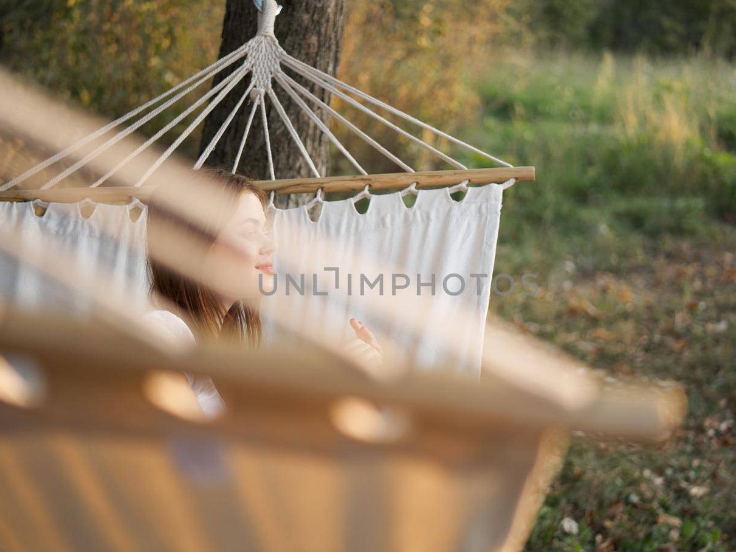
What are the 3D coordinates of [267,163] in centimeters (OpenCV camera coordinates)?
(-26, -29, 210)

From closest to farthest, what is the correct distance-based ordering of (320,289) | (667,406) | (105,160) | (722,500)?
(667,406) < (320,289) < (722,500) < (105,160)

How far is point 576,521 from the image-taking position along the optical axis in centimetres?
206

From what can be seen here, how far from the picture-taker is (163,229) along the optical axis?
1.45 m

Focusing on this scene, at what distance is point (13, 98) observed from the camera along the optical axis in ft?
12.8

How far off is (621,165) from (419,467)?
4.71m

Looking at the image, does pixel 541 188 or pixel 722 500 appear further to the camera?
pixel 541 188

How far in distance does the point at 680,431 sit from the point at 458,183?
1.31 m

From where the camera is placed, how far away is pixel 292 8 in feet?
6.50

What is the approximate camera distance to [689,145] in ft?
16.0

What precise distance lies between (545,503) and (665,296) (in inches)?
66.8

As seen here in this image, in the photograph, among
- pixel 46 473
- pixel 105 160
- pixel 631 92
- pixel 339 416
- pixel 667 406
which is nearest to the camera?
pixel 667 406

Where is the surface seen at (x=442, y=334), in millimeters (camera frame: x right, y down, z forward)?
(152, 120, 1632)

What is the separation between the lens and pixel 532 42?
876 centimetres

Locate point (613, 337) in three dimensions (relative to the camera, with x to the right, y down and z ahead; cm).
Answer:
(97, 24, 314)

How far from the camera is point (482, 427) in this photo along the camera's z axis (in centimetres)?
52

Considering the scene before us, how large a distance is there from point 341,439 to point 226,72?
216 centimetres

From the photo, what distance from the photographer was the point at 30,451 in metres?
0.62

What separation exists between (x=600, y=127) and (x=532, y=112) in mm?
666

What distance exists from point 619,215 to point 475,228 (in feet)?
10.1

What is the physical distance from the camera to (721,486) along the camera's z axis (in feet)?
7.30

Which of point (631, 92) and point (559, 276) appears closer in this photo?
point (559, 276)

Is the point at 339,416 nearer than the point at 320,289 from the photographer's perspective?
Yes
